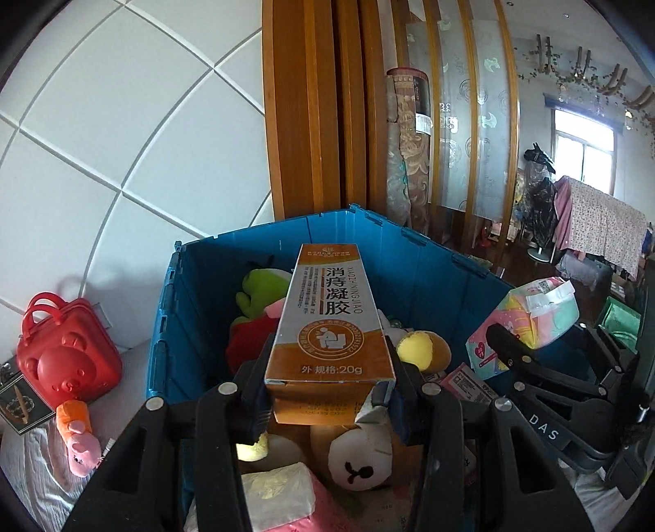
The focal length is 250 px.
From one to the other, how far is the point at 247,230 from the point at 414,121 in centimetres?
91.2

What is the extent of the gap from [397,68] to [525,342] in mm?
1212

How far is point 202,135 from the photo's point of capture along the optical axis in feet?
1.780

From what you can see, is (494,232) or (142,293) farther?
(494,232)

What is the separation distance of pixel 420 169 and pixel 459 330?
93.1 centimetres

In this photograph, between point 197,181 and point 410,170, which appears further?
point 410,170

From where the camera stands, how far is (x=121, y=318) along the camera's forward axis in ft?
1.734

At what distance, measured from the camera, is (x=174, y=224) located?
58.3 centimetres

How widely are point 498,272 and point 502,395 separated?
1.156 meters

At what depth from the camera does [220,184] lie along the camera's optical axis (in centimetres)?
64.1

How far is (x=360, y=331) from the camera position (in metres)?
0.103

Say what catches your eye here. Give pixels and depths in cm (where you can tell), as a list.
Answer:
- green plush toy (262, 288): 46.8 cm
- big blue plastic storage crate (196, 295)
- little orange-and-pink plush (80, 433)
- long orange-and-white cardboard medicine box (329, 323): 10.8 cm

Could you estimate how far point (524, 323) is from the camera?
0.120 m

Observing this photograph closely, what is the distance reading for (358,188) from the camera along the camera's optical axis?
847mm

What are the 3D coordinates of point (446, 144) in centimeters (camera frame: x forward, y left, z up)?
(109.0, -63.4, 70.3)

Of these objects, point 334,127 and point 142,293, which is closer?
point 142,293

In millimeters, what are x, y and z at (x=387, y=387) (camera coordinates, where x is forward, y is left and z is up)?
(82, -22, -39)

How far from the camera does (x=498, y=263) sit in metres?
1.125
